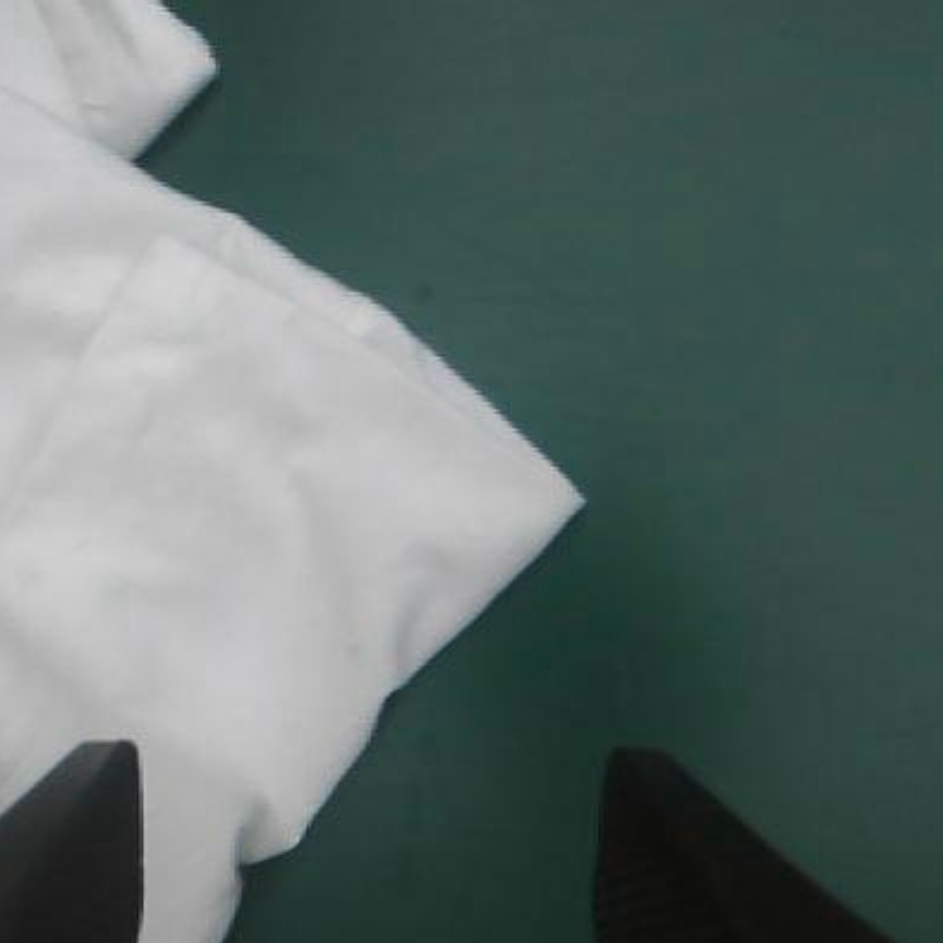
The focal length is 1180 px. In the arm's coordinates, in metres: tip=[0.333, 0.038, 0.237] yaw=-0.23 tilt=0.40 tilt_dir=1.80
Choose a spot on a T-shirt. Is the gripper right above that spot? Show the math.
T-shirt: pixel (1, 460)
Where the gripper would land: (484, 657)
Offset right in the image ≈ -0.118 m
Offset up in the image ≈ 0.044 m
Image right, in the arm's axes = (cos(yaw), sin(yaw)) = (cos(-0.23), sin(-0.23)) = (0.974, -0.228)
Image up, in the arm's axes = (-sin(yaw), cos(yaw)) = (0.228, 0.974)
Move = offset right × image right + offset up × image up = -0.118 × (0.974, -0.228) + 0.044 × (0.228, 0.974) = (-0.105, 0.070) m
Target = tip + move = (0.333, 0.038) + (-0.105, 0.070) = (0.228, 0.108) m
Length of the move = √((-0.105)² + 0.070²) = 0.126 m
Lined up (within 0.02 m)? 0.126 ≥ 0.02, so no
